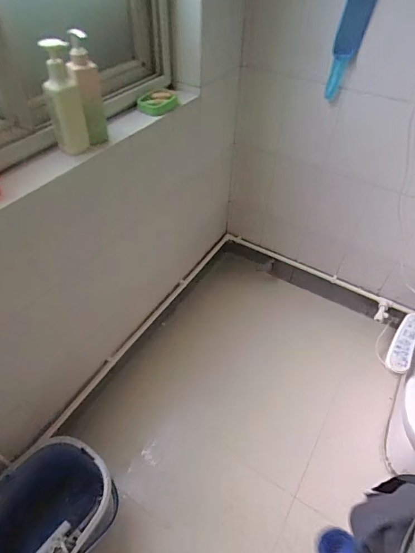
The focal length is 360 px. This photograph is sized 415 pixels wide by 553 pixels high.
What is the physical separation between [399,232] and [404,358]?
25.03 inches

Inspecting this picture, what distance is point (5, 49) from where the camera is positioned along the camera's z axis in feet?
2.42

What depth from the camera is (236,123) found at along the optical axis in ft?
4.51

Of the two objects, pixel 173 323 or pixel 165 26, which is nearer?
pixel 165 26

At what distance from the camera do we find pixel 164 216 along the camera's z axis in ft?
5.62

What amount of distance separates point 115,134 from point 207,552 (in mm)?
1378

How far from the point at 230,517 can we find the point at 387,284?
1.21 m

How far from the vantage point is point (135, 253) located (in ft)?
5.93

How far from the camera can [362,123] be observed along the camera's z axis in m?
1.35

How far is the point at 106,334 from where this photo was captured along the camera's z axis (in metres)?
1.50

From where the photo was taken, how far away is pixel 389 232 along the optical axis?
1583 millimetres

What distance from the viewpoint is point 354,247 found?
65.96 inches

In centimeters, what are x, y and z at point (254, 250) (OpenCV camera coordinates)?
(26.3, -14.8, 200.0)

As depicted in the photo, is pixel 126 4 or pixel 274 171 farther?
pixel 274 171

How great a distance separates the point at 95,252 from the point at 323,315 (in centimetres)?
122.5

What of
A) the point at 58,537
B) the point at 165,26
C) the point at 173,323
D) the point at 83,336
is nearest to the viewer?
the point at 58,537

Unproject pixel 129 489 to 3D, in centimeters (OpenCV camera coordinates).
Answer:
(-29.1, 79.6, 134.0)

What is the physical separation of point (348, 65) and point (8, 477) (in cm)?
169.9

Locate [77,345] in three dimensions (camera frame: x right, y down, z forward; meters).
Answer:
(-0.529, 0.280, 1.456)

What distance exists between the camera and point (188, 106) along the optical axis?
118.1 centimetres

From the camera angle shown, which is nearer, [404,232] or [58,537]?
[58,537]

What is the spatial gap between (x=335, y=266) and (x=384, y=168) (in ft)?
1.70

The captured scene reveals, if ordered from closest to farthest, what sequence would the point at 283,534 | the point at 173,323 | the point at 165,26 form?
the point at 165,26 < the point at 283,534 < the point at 173,323
